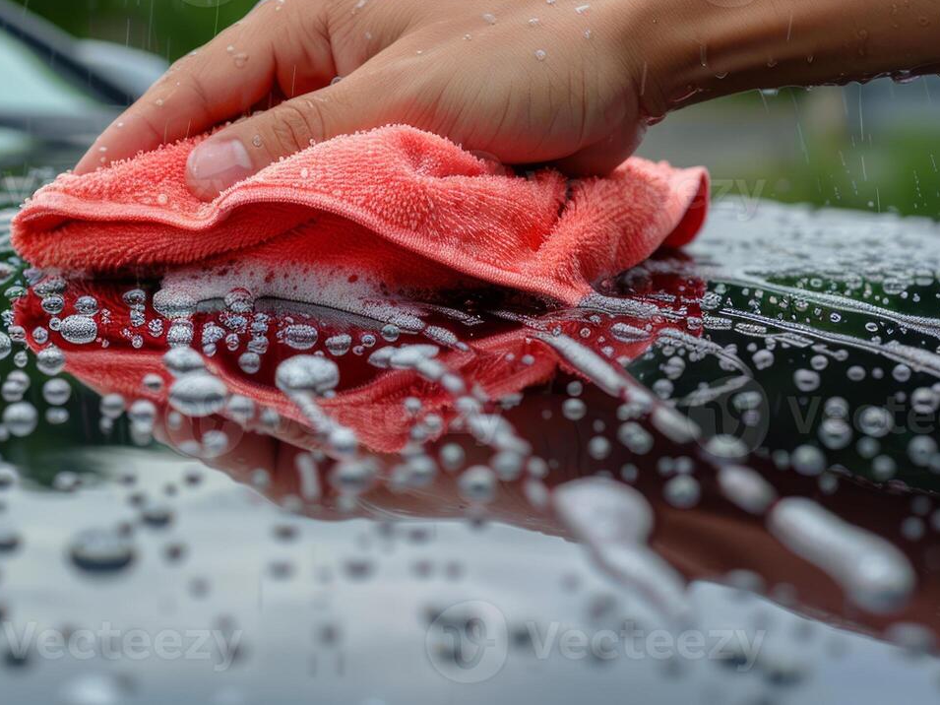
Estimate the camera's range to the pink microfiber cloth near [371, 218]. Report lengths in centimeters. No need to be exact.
Approx. 54 centimeters.
